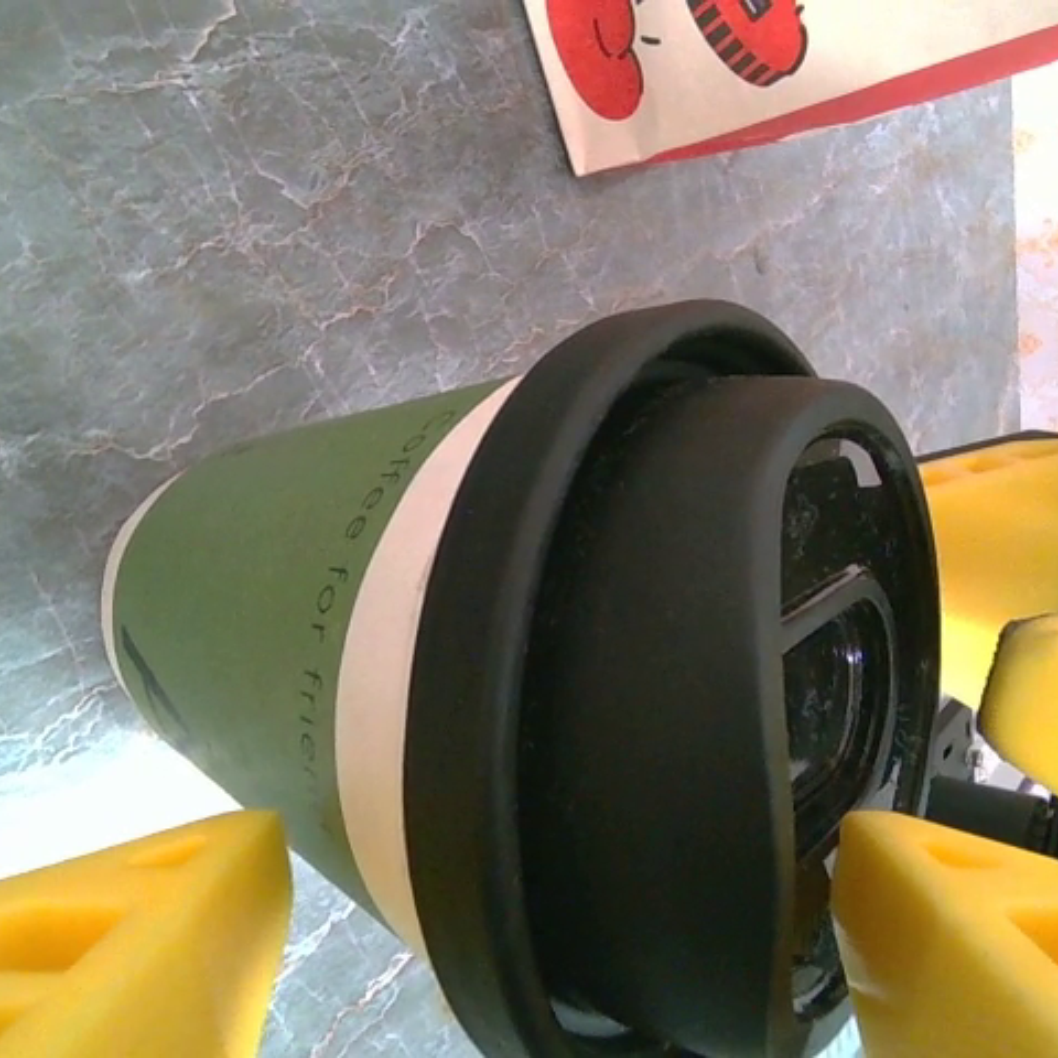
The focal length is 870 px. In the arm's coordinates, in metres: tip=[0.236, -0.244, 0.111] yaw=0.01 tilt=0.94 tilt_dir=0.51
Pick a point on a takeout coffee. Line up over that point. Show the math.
Takeout coffee: at (294, 640)
Going straight down, the gripper lands at: (140, 704)
Gap right in the image ~ -0.020 m (measured parallel to the ground, though from here the point appears right of the landing spot)
Gap up in the image ~ 0.024 m
Image right, in the arm's axes = (cos(yaw), sin(yaw)) = (cos(0.01), sin(0.01)) = (1.000, 0.010)
Image up, in the arm's axes = (-sin(yaw), cos(yaw)) = (-0.010, 1.000)
Move = gap right * image right + gap up * image up = -0.020 * (1.000, 0.010) + 0.024 * (-0.010, 1.000) = (-0.020, 0.024) m
New position = tip + move = (0.236, -0.244) + (-0.020, 0.024) = (0.216, -0.220) m
Distance to move = sqrt((-0.020)**2 + 0.024**2) = 0.031 m
Lined up already (within 0.02 m)? 0.031 >= 0.02, so no
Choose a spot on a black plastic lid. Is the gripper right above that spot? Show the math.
Black plastic lid: at (691, 706)
Going straight down, the gripper lands at: (140, 704)
Gap right in the image ~ -0.012 m (measured parallel to the ground, though from here the point appears right of the landing spot)
Gap up in the image ~ 0.022 m
Image right, in the arm's axes = (cos(yaw), sin(yaw)) = (cos(0.01), sin(0.01)) = (1.000, 0.010)
Image up, in the arm's axes = (-sin(yaw), cos(yaw)) = (-0.010, 1.000)
Move = gap right * image right + gap up * image up = -0.012 * (1.000, 0.010) + 0.022 * (-0.010, 1.000) = (-0.012, 0.022) m
New position = tip + move = (0.236, -0.244) + (-0.012, 0.022) = (0.224, -0.222) m
Distance to move = sqrt((-0.012)**2 + 0.022**2) = 0.025 m
Lined up (within 0.02 m)? 0.025 >= 0.02, so no
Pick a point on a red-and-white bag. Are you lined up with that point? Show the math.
Red-and-white bag: at (845, 67)
Going straight down, the gripper lands at: (140, 704)
Gap right in the image ~ 0.120 m
Gap up in the image ~ 0.130 m
Image right, in the arm's axes = (cos(yaw), sin(yaw)) = (cos(0.01), sin(0.01)) = (1.000, 0.010)
Image up, in the arm's axes = (-sin(yaw), cos(yaw)) = (-0.010, 1.000)
Move = gap right * image right + gap up * image up = 0.120 * (1.000, 0.010) + 0.130 * (-0.010, 1.000) = (0.119, 0.131) m
New position = tip + move = (0.236, -0.244) + (0.119, 0.131) = (0.355, -0.113) m
Distance to move = sqrt(0.119**2 + 0.131**2) = 0.177 m
Lined up (within 0.02 m)? 0.177 >= 0.02, so no
